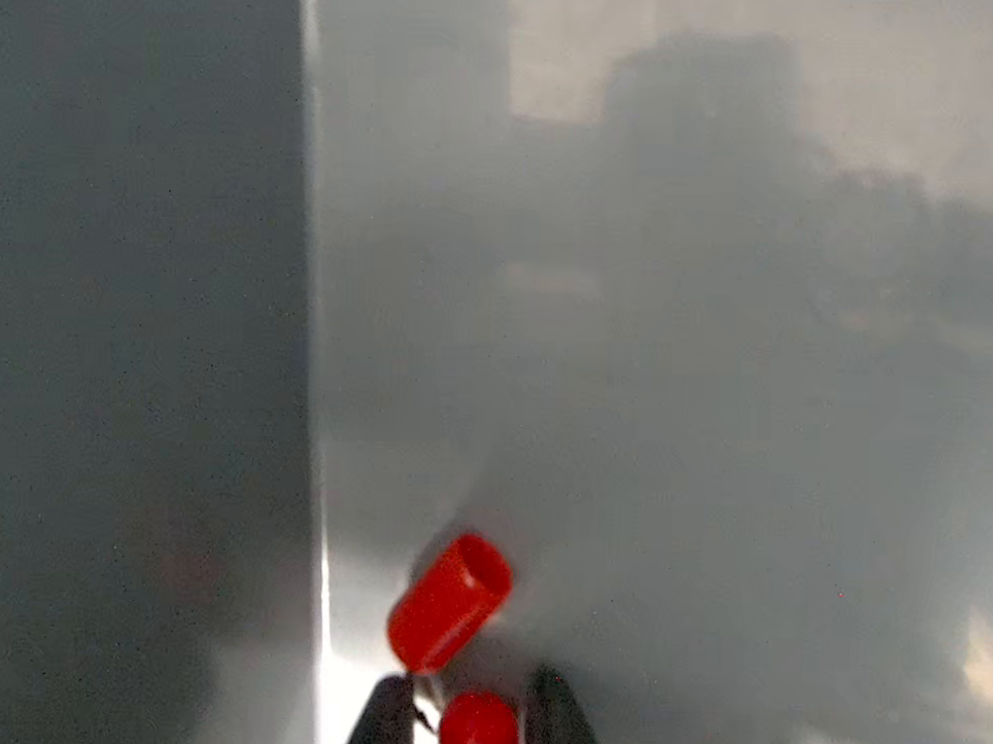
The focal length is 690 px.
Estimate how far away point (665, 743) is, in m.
0.090
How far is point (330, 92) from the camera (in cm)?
8.6
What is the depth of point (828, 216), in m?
0.072
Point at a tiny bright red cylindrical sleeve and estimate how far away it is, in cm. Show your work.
Location: (461, 588)
Edges: (398, 660), (496, 550)
Size in the image = √((496 − 398)² + (660 − 550)²) = 147 px
Physical size ≈ 2.0 cm
Distance = focal length × physical size ÷ size in the image = 690 × 2.0 ÷ 147 = 9.4 cm
